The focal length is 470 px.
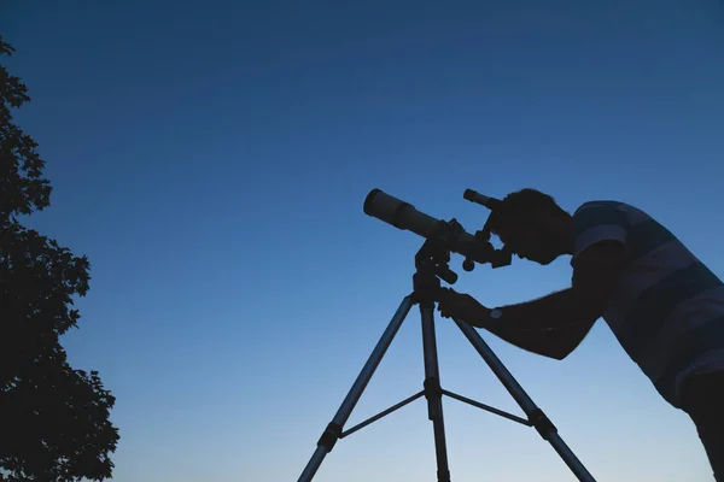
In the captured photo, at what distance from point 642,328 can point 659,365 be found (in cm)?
16

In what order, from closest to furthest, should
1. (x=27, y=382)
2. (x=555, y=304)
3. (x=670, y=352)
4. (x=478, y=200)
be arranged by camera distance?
(x=670, y=352), (x=555, y=304), (x=478, y=200), (x=27, y=382)

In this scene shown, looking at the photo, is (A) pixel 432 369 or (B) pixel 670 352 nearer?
(B) pixel 670 352

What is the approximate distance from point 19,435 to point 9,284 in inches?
134

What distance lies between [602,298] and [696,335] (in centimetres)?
37

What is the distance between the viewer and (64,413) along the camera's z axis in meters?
11.0

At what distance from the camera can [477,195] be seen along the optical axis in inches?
147

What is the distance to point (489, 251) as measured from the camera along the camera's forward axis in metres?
3.75

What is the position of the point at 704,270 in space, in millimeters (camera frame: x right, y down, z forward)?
(1480, 128, 2047)

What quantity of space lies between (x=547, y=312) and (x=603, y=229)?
0.56m

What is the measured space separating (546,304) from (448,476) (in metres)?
1.94

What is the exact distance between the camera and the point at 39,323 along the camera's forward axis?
37.0ft

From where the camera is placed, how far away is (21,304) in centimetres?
1108

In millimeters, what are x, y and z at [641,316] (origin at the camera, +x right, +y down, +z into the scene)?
(1226, 331, 2076)

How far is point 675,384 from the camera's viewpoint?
1938 millimetres

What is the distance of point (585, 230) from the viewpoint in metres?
2.18

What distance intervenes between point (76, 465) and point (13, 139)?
836 centimetres

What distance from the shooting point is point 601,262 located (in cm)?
211

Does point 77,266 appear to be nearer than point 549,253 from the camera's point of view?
No

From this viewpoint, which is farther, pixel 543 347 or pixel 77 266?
pixel 77 266

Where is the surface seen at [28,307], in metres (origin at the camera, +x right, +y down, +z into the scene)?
(-7.92, 1.59, 11.23)

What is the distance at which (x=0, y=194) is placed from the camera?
11.5 metres

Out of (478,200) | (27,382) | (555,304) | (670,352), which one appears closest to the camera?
(670,352)
